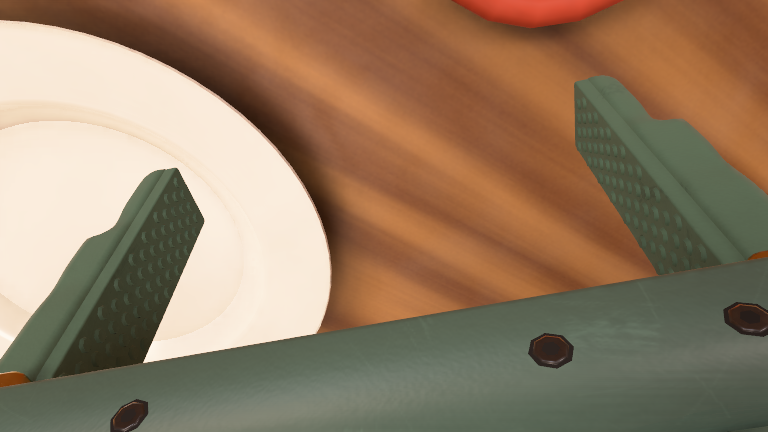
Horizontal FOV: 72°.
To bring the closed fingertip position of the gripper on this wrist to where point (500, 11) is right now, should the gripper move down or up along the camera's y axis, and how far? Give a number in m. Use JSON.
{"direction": "up", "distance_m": 0.068}

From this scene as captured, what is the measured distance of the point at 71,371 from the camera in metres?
0.098

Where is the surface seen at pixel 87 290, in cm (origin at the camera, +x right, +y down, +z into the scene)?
(-6.2, 1.5, 11.1)

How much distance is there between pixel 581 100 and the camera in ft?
0.438

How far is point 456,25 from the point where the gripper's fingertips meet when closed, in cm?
11.7

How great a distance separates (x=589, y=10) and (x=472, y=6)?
0.160ft

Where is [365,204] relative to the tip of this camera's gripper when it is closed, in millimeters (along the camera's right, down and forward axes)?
(-8, 11, 143)

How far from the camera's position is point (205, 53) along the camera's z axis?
0.245 m

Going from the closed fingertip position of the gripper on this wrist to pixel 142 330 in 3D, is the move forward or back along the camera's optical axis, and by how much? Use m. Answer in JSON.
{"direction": "back", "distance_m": 0.030}

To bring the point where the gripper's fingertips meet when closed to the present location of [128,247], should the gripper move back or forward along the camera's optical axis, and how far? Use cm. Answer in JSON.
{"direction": "back", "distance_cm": 2.9}

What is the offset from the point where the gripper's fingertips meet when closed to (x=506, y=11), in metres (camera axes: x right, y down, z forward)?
(0.053, -0.068, 0.069)

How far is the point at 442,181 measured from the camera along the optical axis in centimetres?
28.7

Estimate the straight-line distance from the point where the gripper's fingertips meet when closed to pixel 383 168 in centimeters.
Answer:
13.0

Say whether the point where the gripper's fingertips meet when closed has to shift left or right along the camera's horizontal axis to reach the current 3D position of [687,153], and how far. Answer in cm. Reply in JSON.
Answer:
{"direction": "right", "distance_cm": 6.1}

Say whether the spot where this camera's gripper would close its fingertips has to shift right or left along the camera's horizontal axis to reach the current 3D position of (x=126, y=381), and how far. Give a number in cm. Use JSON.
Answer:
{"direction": "left", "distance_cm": 3.1}

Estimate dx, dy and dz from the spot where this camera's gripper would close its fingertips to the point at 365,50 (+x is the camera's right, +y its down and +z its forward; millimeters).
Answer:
(-6, -59, 93)

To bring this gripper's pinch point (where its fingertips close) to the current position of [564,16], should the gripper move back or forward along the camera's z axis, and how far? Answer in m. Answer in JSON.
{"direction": "forward", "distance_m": 0.071}

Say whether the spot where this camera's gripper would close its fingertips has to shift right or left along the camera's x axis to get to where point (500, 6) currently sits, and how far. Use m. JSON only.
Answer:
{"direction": "right", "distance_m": 0.051}
